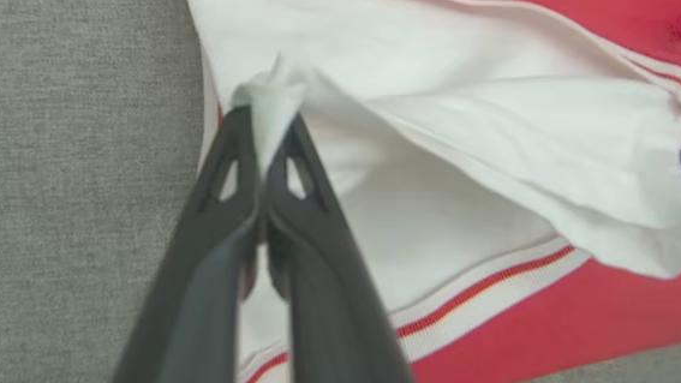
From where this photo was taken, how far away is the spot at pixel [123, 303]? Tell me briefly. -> Looks like 17.2 centimeters.
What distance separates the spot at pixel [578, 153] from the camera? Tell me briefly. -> 17.9 centimeters, roughly.
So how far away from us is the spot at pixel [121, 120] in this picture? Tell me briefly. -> 16.9 centimeters from the camera.
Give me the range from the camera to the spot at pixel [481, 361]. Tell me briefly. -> About 21.1 centimeters.
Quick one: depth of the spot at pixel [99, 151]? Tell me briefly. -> Around 16.6 centimeters.
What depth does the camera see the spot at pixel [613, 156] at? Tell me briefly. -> Maybe 18.5 centimeters.
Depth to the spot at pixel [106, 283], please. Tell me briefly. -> That's 17.0 centimeters.
